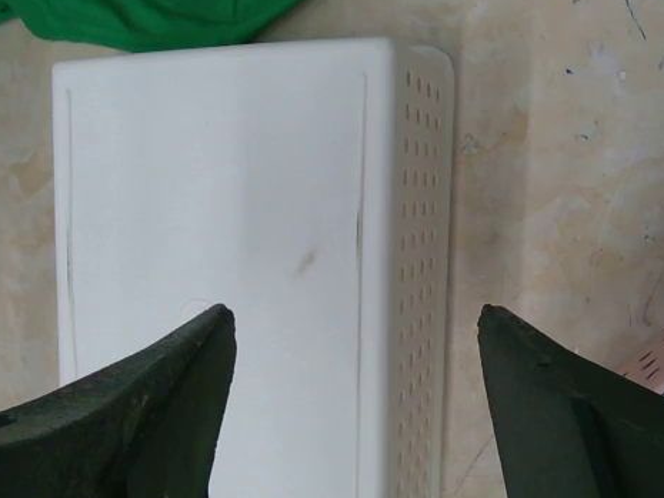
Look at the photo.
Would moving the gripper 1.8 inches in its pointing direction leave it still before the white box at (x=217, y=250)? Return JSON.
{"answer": true}
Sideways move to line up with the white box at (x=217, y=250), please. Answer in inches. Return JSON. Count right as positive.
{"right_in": -2.7}
